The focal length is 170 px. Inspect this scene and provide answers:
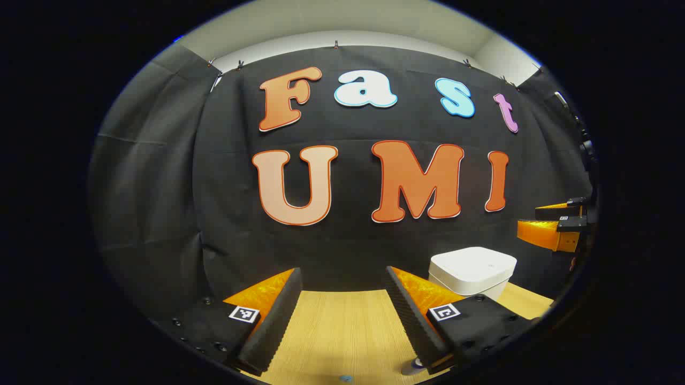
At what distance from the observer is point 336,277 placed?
0.66 metres

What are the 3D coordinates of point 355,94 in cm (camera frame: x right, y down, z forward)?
(5.3, -46.8, 59.0)

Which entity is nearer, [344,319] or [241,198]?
[344,319]

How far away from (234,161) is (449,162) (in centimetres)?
92.0

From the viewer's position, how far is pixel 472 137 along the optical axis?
20.03 inches

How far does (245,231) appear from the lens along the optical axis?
676mm

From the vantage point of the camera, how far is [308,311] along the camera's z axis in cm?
51.5

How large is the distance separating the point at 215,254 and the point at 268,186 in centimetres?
48.3

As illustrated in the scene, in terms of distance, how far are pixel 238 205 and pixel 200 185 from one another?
232 millimetres

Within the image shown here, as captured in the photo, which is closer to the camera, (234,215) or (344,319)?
(344,319)

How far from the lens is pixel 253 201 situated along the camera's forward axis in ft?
2.20

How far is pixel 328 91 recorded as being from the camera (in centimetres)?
60.4

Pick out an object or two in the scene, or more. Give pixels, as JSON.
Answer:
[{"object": "wooden table", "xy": [343, 331]}, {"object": "bin", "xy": [473, 269]}]

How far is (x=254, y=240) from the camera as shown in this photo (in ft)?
2.20

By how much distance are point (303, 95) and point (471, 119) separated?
73.4cm

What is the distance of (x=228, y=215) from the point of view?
0.68m

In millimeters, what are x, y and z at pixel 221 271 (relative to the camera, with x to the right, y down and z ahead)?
(-599, 431, 614)
